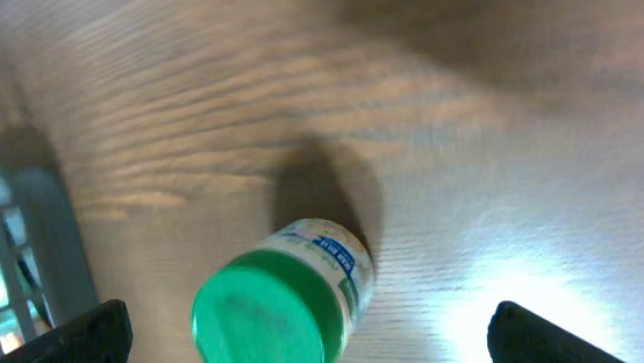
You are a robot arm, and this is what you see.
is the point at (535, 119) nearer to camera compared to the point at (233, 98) yes
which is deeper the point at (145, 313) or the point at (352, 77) the point at (145, 313)
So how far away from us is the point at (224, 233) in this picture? 10.0 in
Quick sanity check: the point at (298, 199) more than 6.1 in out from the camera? yes
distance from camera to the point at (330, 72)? 8.1 in
